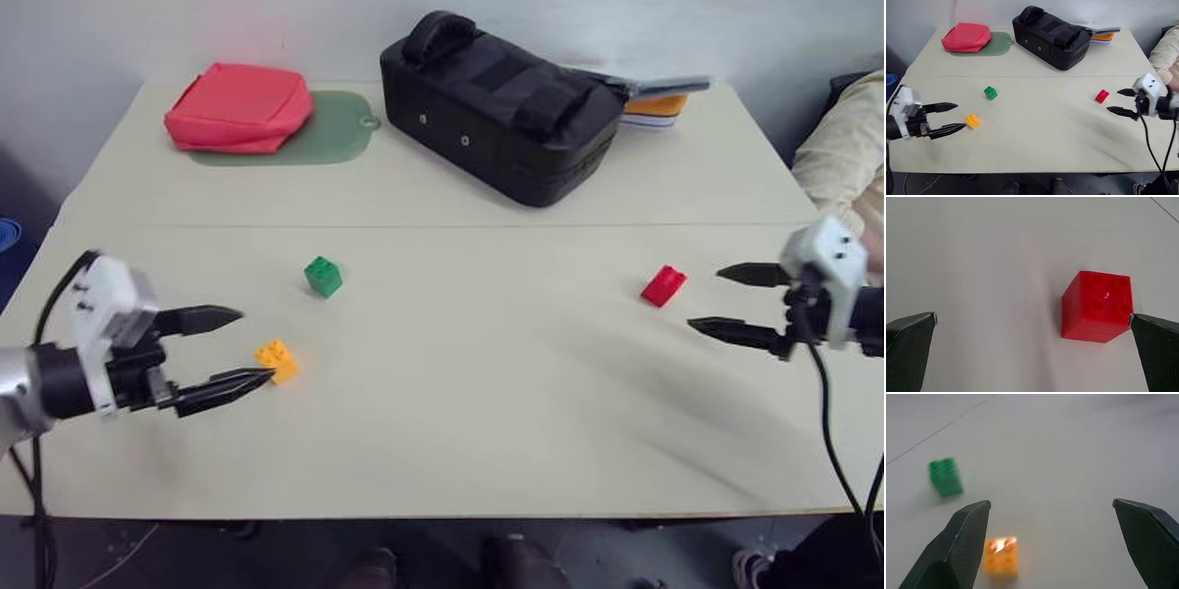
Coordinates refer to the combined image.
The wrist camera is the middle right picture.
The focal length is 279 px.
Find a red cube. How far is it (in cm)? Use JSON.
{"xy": [1097, 307], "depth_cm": 14.8}
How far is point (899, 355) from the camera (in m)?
0.069
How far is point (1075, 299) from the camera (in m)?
0.156
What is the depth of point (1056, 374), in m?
0.165
